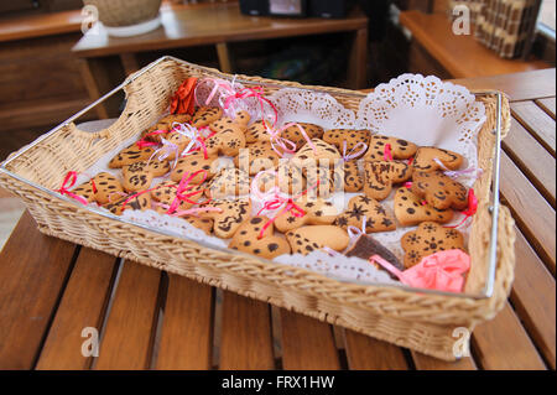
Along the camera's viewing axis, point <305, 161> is 63.6 cm out.
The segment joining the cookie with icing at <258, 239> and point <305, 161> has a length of 12.9 cm.
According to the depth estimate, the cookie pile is 62.2 cm from the camera.
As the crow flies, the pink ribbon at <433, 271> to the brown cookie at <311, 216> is 14.2 cm.
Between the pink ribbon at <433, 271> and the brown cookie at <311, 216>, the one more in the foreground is the pink ribbon.
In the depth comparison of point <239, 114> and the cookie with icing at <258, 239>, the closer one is the cookie with icing at <258, 239>.
